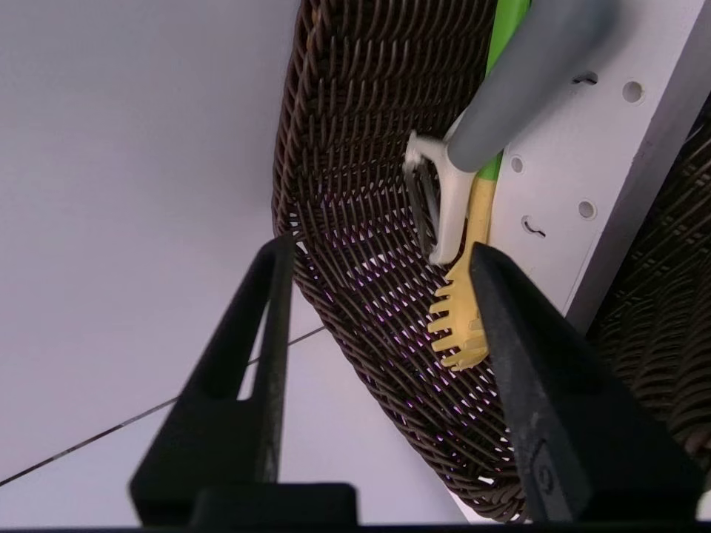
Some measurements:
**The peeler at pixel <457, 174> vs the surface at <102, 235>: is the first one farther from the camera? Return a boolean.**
False

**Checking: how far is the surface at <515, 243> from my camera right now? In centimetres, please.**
19.9cm.

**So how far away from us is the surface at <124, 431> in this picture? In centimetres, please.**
41.7cm.

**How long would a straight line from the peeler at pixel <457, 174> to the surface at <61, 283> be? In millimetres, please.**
211mm.

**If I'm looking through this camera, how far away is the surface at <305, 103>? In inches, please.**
8.1in.

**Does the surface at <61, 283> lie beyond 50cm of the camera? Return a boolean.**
False

